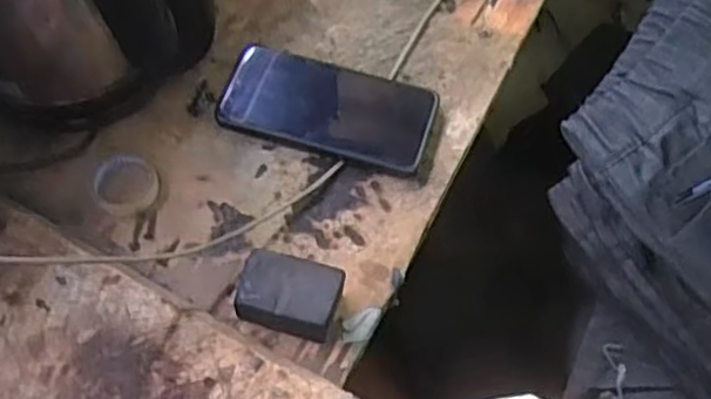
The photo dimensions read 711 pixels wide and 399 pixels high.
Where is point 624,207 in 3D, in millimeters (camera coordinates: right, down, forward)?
(197, 6, 553)

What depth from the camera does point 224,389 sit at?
0.481 metres

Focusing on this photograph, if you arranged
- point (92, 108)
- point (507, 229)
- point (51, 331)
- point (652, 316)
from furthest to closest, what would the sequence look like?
point (507, 229)
point (652, 316)
point (92, 108)
point (51, 331)

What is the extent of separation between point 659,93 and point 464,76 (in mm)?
148

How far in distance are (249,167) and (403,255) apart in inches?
5.27

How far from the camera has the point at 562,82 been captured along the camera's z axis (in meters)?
0.944

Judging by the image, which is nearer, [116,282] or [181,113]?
[116,282]

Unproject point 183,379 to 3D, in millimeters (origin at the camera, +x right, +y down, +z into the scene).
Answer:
(-110, 115, 484)

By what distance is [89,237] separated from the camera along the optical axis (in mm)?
540

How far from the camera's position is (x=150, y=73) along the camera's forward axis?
54.0cm

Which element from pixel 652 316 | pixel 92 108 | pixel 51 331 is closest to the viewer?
pixel 51 331

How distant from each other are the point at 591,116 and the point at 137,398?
373 mm

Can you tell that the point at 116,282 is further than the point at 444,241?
No

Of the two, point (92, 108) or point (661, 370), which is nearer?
point (92, 108)

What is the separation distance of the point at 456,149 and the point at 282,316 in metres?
0.193

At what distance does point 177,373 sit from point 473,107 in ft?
0.978

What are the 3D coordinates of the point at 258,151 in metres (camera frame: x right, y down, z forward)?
(-0.074, -0.036, 0.576)

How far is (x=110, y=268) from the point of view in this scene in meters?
0.513

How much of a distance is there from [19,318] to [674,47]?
50.3cm

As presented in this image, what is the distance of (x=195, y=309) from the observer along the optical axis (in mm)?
507

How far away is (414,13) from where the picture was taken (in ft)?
2.090

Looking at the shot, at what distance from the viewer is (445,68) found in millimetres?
611

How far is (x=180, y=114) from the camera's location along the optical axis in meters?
0.585
